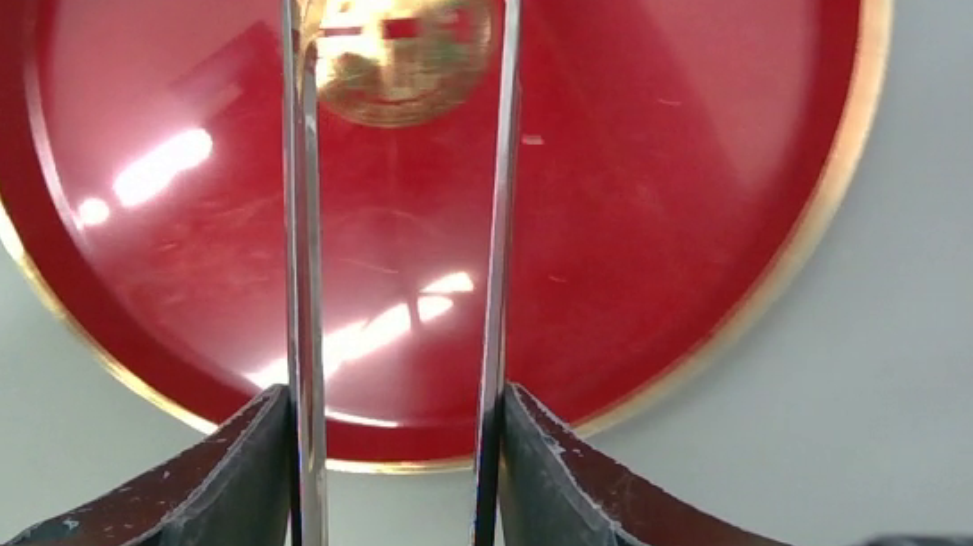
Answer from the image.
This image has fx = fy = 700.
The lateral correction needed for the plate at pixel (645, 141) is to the right.
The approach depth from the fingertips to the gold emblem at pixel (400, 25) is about 15.4 centimetres.
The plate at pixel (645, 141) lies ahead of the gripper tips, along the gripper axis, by 11.5 centimetres.
